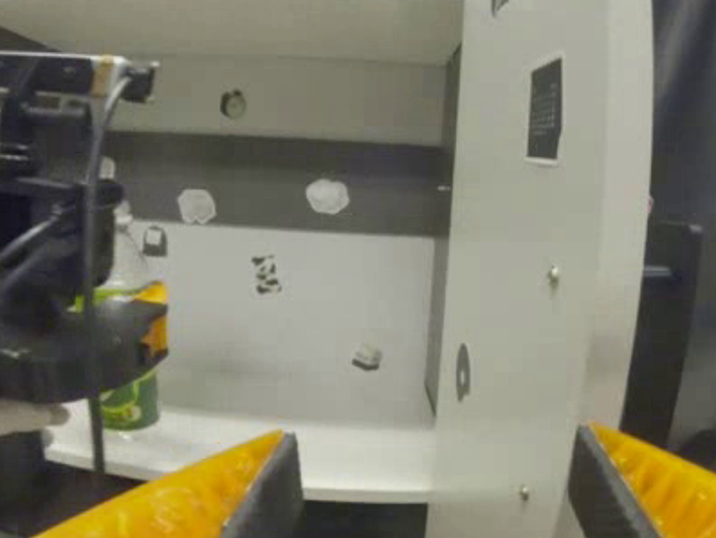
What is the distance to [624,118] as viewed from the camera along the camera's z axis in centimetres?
14.3

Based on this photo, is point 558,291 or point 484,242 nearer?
point 558,291

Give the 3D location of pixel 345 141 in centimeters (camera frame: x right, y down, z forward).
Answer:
(-1.6, -16.0, 63.1)

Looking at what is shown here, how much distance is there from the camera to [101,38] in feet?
1.82

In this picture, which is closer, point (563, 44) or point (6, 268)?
point (563, 44)

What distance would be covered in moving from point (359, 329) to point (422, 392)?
116mm

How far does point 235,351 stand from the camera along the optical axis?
67.4cm

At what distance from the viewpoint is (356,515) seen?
65.3cm

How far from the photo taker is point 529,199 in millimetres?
223

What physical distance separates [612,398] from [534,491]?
6.4cm

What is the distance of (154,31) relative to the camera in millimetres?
526

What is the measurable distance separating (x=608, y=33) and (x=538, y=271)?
103 mm

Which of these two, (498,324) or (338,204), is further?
(338,204)

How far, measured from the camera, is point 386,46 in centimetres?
55.2

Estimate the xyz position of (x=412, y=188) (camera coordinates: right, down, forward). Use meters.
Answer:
(0.060, -0.101, 0.637)

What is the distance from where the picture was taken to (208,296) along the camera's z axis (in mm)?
665

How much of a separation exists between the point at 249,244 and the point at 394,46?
0.29m
